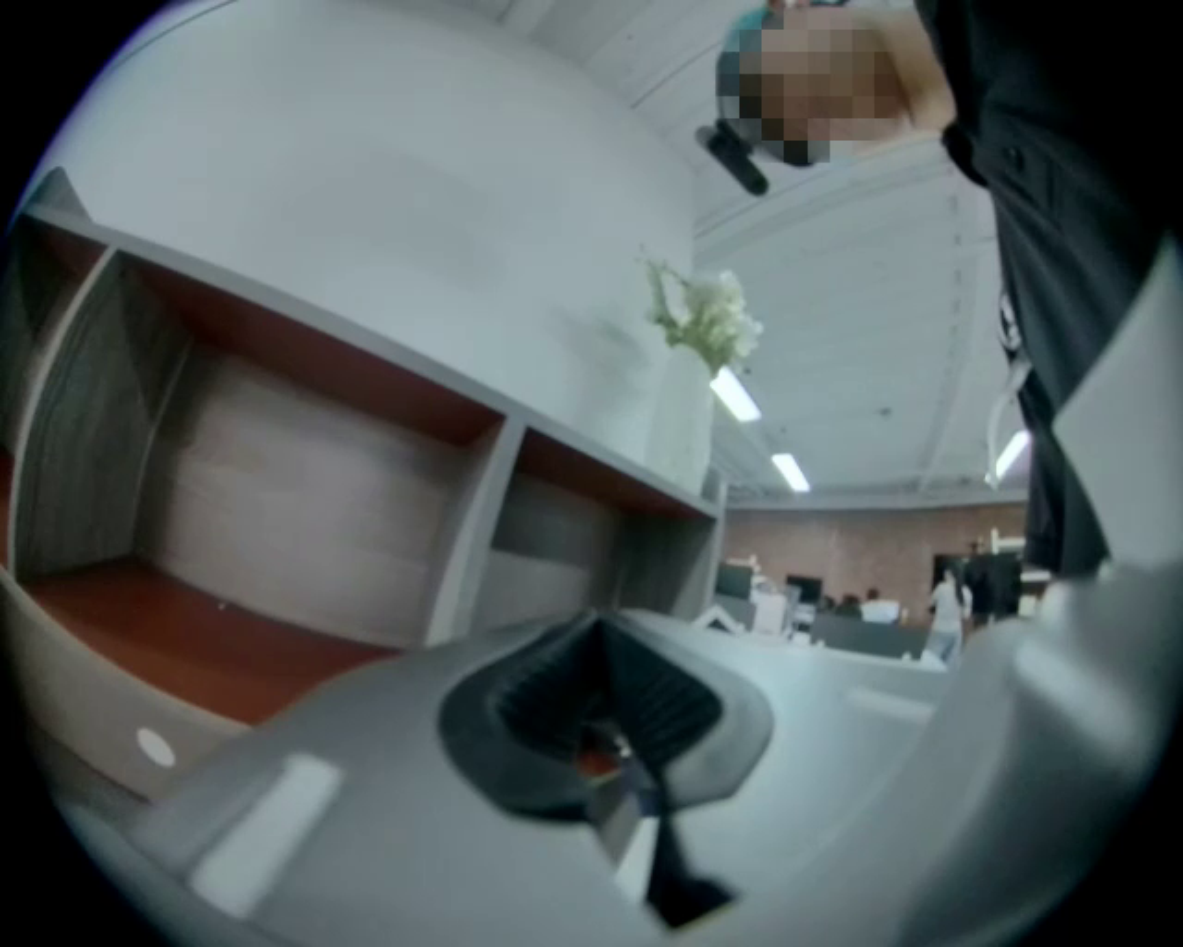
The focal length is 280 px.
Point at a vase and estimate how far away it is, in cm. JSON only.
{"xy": [679, 431], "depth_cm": 29.6}
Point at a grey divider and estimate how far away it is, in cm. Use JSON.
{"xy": [466, 537], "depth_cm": 14.5}
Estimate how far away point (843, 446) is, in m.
2.656
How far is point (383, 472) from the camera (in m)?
0.205
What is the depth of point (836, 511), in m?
3.550
